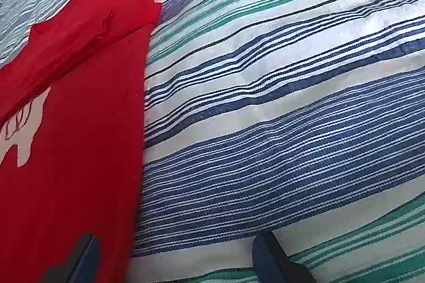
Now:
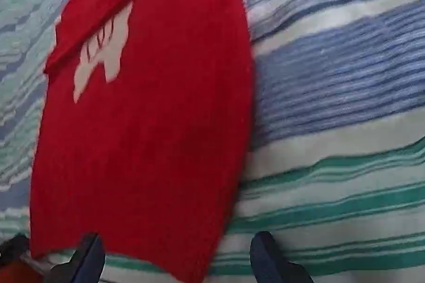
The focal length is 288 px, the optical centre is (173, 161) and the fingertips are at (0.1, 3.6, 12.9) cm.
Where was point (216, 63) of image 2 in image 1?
[113, 165]
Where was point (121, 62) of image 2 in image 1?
[32, 148]
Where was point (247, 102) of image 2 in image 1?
[137, 209]
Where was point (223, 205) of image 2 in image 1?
out of view
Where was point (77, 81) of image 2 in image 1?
out of view
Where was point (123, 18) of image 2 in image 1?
[40, 101]
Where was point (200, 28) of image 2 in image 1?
[103, 123]
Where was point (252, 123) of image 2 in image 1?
[136, 232]
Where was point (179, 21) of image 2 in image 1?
[86, 113]
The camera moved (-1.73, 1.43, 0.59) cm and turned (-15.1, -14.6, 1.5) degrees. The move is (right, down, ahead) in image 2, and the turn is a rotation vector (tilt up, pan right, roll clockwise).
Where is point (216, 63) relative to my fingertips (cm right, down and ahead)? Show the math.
Same point in image 1: (113, 165)
Lens distortion: too large to triangulate
Depth ≈ 14.5 cm
Right of the camera ≈ 2.3 cm
Down from the camera ≈ -5.2 cm
Offset = (right, down, depth) - fingertips = (2.3, -5.2, 14.5) - (0.1, 3.6, 12.9) = (2.2, -8.8, 1.6) cm
If I closed now, would that point be between the fingertips? no
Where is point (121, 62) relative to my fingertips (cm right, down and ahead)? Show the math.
Same point in image 1: (32, 148)
Lens distortion: too large to triangulate
Depth ≈ 22.1 cm
Right of the camera ≈ -4.2 cm
Down from the camera ≈ -8.0 cm
Offset = (right, down, depth) - fingertips = (-4.2, -8.0, 22.1) - (0.1, 3.6, 12.9) = (-4.3, -11.6, 9.2) cm
If I closed now, would that point be between the fingertips? no
